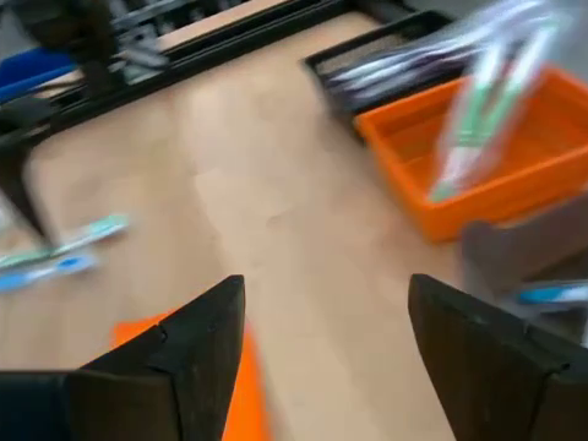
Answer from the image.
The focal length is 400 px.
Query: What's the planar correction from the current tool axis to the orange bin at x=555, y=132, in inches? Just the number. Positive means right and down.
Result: (7.8, -0.5)
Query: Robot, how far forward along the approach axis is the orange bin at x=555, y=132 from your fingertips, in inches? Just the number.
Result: 8.4
